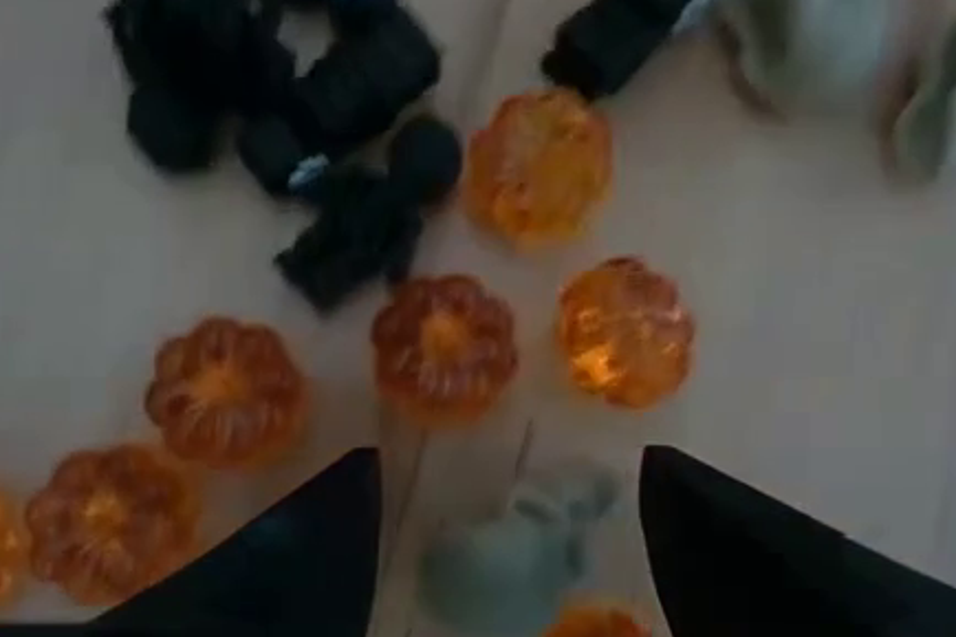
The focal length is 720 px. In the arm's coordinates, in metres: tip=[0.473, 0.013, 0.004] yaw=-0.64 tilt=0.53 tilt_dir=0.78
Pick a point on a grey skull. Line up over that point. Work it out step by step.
Grey skull: pixel (503, 569)
Going straight down, the gripper lands at: (492, 476)
Gap right in the image ≈ 0.000 m
Gap up in the image ≈ -0.014 m
Image right, in the arm's axes = (cos(yaw), sin(yaw)) = (cos(-0.64), sin(-0.64)) = (0.802, -0.597)
Image up, in the arm's axes = (-sin(yaw), cos(yaw)) = (0.597, 0.802)
Move = gap right × image right + gap up × image up = 0.000 × (0.802, -0.597) + (-0.014) × (0.597, 0.802) = (-0.008, -0.011) m
New position = tip + move = (0.473, 0.013) + (-0.008, -0.011) = (0.465, 0.002) m
Length of the move = √((-0.008)² + (-0.011)²) = 0.014 m
Lined up before moving (within 0.02 m)? 0.014 < 0.02, so yes
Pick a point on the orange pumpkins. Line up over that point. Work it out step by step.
Orange pumpkins: pixel (443, 349)
Going straight down, the gripper lands at: (492, 476)
Gap right in the image ≈ -0.009 m
Gap up in the image ≈ 0.019 m
Image right, in the arm's axes = (cos(yaw), sin(yaw)) = (cos(-0.64), sin(-0.64)) = (0.802, -0.597)
Image up, in the arm's axes = (-sin(yaw), cos(yaw)) = (0.597, 0.802)
Move = gap right × image right + gap up × image up = -0.009 × (0.802, -0.597) + 0.019 × (0.597, 0.802) = (0.004, 0.021) m
New position = tip + move = (0.473, 0.013) + (0.004, 0.021) = (0.477, 0.034) m
Length of the move = √(0.004² + 0.021²) = 0.021 m
Lined up before moving (within 0.02 m)? 0.021 ≥ 0.02, so no
